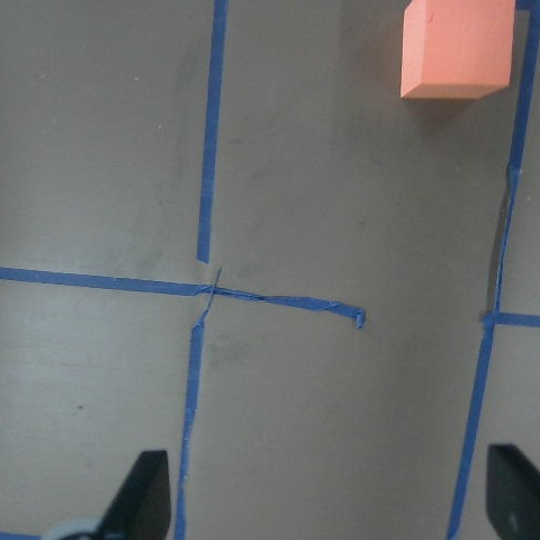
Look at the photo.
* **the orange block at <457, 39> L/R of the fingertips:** Right.
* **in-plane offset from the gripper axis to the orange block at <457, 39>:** Right by 99 millimeters and up by 186 millimeters.
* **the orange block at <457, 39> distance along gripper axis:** 202 millimeters.
